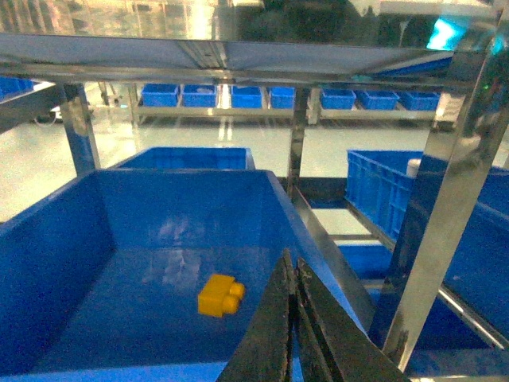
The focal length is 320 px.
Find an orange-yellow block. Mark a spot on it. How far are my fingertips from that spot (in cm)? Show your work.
Where the fingertips would meet: at (289, 270), depth ≈ 10.0 cm
Orange-yellow block: at (219, 298), depth ≈ 47.5 cm
Forward = object depth − fingertip depth = 47.5 − 10.0 = 37.5 cm
Right of the fingertips ≈ -7.0 cm
Down from the fingertips ≈ 12.5 cm
Straight-line distance = √(forward² + right² + down²) = √(37.5² + (-7.0)² + 12.5²) = 40.1 cm
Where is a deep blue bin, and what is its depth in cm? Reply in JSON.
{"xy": [225, 158], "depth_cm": 107.8}
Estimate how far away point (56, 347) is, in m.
0.424
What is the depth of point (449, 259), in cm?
30.6
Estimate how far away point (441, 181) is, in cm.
26.6
